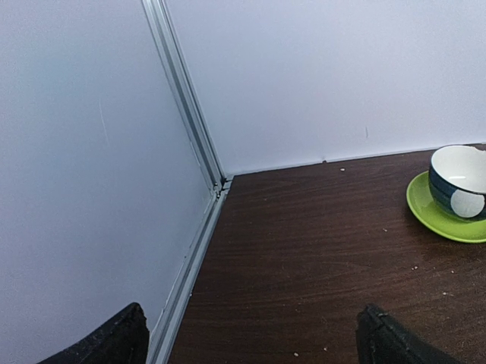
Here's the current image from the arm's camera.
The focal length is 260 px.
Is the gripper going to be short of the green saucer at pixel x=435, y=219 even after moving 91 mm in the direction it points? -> Yes.
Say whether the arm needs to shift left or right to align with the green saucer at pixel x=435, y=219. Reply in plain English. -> Relative to my fingers, the green saucer at pixel x=435, y=219 is on my right.
